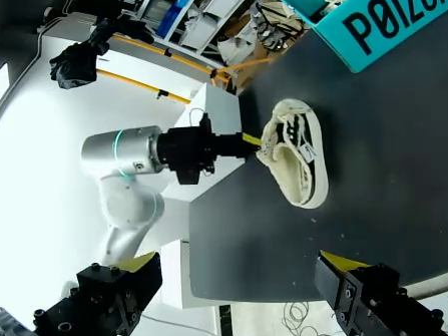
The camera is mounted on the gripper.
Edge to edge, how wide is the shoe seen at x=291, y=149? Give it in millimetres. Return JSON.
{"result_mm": 122}

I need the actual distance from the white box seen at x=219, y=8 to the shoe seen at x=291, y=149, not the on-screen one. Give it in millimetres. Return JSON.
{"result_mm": 2084}

